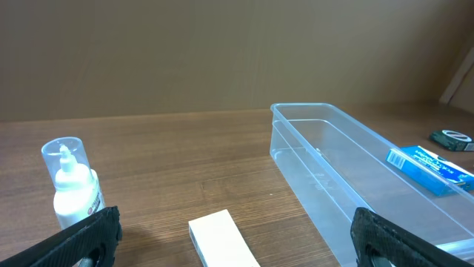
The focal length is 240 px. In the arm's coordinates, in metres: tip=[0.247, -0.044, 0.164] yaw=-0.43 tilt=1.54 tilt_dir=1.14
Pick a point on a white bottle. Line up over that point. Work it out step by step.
White bottle: pixel (78, 202)
Going straight down, the gripper lands: below the picture
Offset right in the picture ≈ -0.132 m
Offset up in the picture ≈ 0.086 m
Picture right, in the arm's axes = (cos(yaw), sin(yaw)) = (cos(-0.43), sin(-0.43)) = (0.909, -0.417)
Picture up, in the arm's axes = (-sin(yaw), cos(yaw)) = (0.417, 0.909)
Move = offset right * picture right + offset up * picture up = -0.132 * (0.909, -0.417) + 0.086 * (0.417, 0.909) = (-0.084, 0.133) m
New position = tip + move = (0.247, -0.044) + (-0.084, 0.133) = (0.163, 0.089) m
Length of the move = sqrt((-0.084)^2 + 0.133^2) = 0.157 m
Lined up before moving (within 0.02 m)? 0.157 >= 0.02, so no
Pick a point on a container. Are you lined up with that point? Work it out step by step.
Container: pixel (352, 149)
Going straight down, the gripper lands: below the picture
Offset right in the picture ≈ 0.208 m
Offset up in the picture ≈ 0.287 m
Picture right, in the arm's axes = (cos(yaw), sin(yaw)) = (cos(-0.43), sin(-0.43)) = (0.909, -0.417)
Picture up, in the arm's axes = (-sin(yaw), cos(yaw)) = (0.417, 0.909)
Move = offset right * picture right + offset up * picture up = 0.208 * (0.909, -0.417) + 0.287 * (0.417, 0.909) = (0.309, 0.174) m
New position = tip + move = (0.247, -0.044) + (0.309, 0.174) = (0.556, 0.130) m
Length of the move = sqrt(0.309^2 + 0.174^2) = 0.355 m
Lined up (within 0.02 m)? 0.355 >= 0.02, so no
